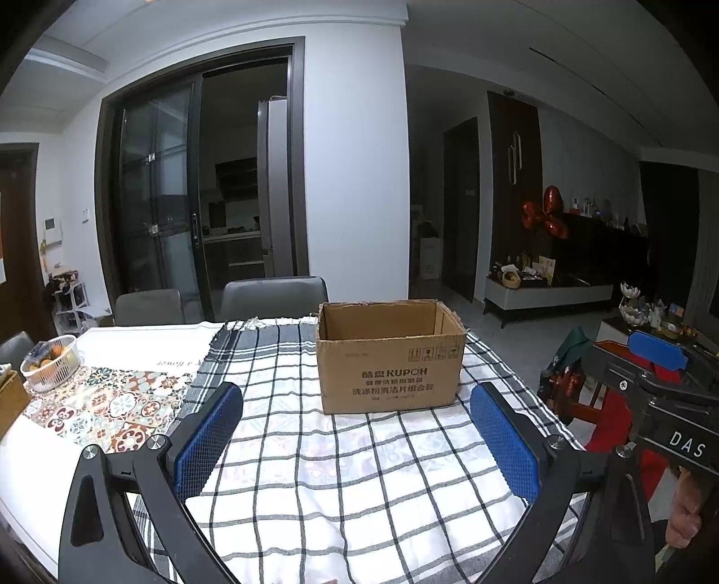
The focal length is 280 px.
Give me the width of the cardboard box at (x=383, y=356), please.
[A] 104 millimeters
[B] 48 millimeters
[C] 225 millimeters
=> [C] 225 millimeters
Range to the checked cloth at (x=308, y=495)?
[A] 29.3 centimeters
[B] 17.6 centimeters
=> [A] 29.3 centimeters
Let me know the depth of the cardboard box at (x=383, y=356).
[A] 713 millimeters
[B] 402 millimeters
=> [B] 402 millimeters
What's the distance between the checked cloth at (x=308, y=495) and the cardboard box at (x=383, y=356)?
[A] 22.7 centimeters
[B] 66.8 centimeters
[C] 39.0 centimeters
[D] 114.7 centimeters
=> [A] 22.7 centimeters
